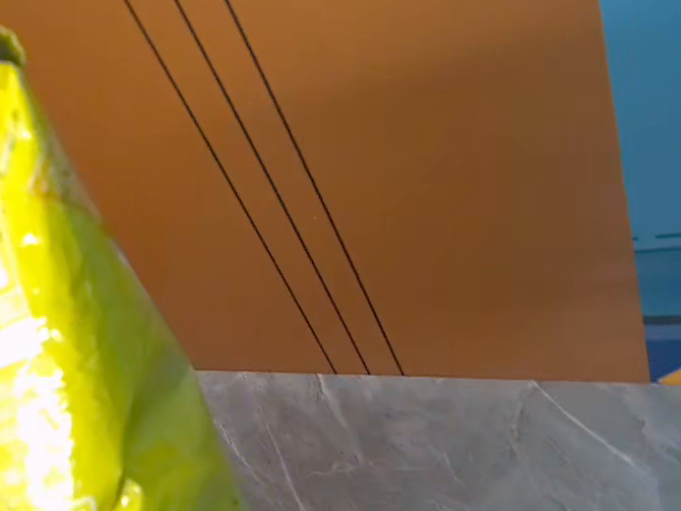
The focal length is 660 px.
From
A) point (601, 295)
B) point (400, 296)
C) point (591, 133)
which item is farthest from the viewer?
point (400, 296)

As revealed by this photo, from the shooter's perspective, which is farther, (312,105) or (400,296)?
(400,296)

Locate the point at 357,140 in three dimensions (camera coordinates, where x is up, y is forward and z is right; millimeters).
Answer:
(76, 506, 7)

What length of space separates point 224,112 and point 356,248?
157mm

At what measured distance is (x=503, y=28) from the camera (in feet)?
1.405

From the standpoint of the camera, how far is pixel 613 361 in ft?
1.980

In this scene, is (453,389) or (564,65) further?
(453,389)

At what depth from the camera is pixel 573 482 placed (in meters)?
0.569

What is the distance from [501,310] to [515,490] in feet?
0.452

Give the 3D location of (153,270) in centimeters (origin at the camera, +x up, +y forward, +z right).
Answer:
(-1.4, 68.4, -20.2)

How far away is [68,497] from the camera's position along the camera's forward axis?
3.06 inches

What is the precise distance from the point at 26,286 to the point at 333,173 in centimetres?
46.0

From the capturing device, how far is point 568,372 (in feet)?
2.061

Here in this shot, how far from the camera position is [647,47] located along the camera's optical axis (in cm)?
42.0

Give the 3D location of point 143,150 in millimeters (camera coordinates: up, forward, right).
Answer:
(86, 562, -173)

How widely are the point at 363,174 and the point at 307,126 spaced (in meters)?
0.056

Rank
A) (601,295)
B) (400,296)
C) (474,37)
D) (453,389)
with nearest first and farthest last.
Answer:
(474,37) < (601,295) < (400,296) < (453,389)

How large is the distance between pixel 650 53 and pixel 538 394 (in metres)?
0.303

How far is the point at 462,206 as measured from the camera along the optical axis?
528 mm

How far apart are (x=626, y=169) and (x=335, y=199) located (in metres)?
0.193

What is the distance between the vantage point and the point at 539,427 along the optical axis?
61.1 centimetres

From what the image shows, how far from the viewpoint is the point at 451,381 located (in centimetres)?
67.3

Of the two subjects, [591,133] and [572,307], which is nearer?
[591,133]
